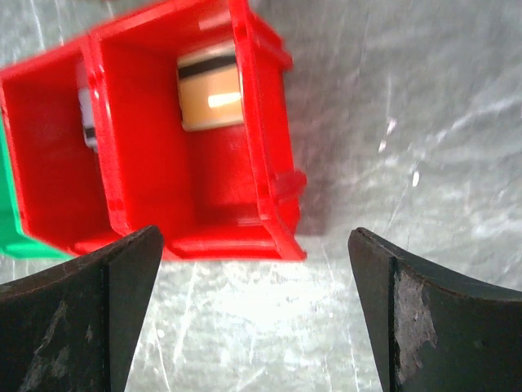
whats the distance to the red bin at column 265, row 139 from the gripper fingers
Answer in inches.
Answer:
About 2.2 inches
